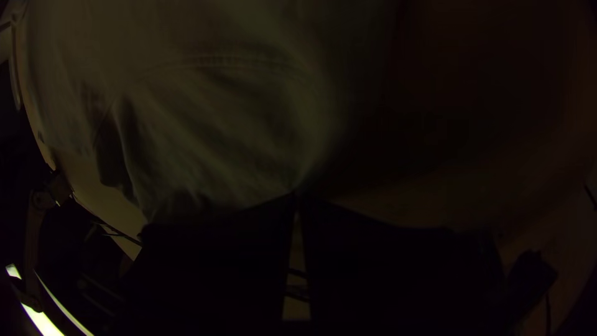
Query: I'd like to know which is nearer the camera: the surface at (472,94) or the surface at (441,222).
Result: the surface at (472,94)
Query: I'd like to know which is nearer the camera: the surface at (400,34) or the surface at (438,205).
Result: the surface at (400,34)
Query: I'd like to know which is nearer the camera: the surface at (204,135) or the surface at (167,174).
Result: the surface at (204,135)
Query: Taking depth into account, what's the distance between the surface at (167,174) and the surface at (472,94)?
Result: 16.6 cm
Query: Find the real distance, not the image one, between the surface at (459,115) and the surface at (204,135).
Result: 11.4 cm
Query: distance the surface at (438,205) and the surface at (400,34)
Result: 9.5 cm
